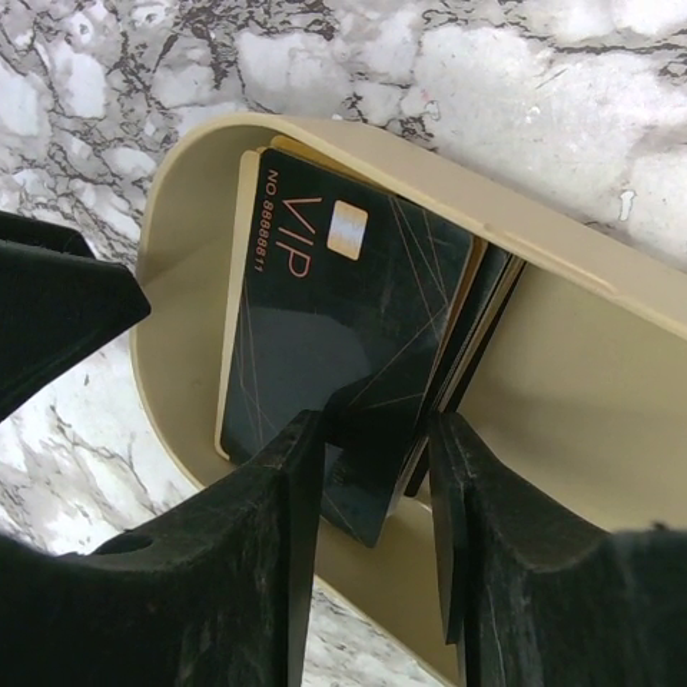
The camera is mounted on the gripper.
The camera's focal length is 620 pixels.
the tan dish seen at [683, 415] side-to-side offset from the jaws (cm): 7.0 to the right
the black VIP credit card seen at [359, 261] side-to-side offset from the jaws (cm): 0.3 to the left
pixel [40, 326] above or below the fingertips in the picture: above
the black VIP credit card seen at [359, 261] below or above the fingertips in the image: above
